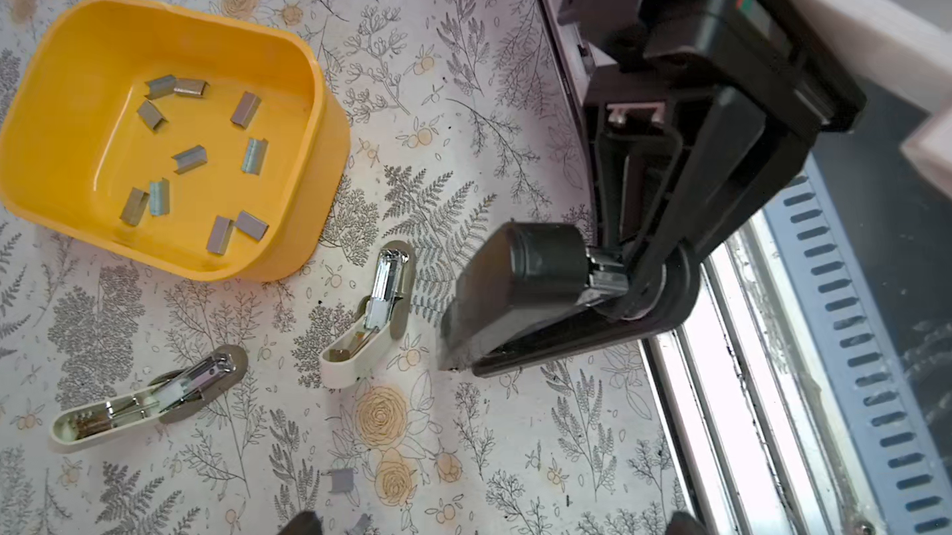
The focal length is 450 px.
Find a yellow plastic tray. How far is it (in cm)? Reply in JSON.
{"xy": [50, 89], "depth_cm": 34.1}
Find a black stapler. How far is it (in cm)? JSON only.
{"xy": [518, 275], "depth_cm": 12.2}
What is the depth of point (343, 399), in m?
0.317
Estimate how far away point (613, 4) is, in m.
0.138
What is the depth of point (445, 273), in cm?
32.0
